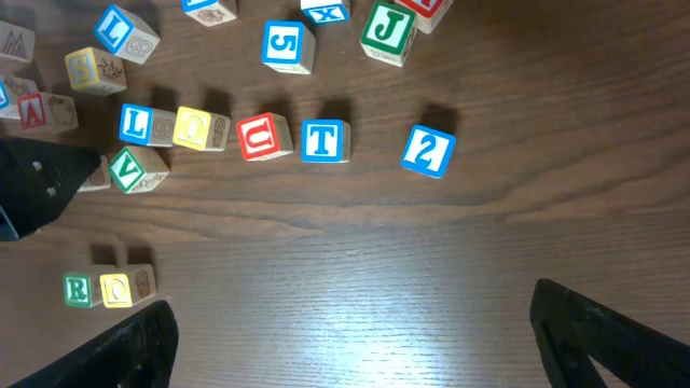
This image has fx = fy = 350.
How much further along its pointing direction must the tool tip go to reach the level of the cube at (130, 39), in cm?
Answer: 23.7 centimetres or so.
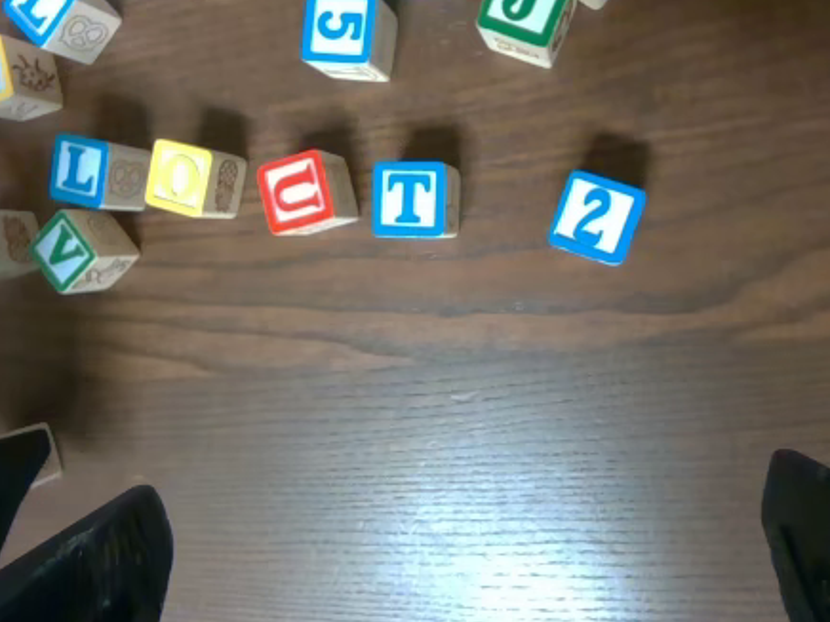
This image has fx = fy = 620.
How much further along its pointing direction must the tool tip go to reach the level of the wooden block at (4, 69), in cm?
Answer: 23.3 centimetres or so.
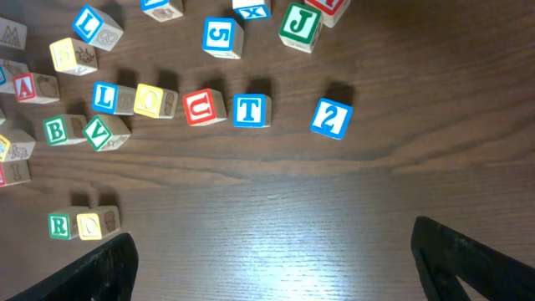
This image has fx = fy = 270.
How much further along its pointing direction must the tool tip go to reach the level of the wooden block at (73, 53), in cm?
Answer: 23.3 centimetres or so.
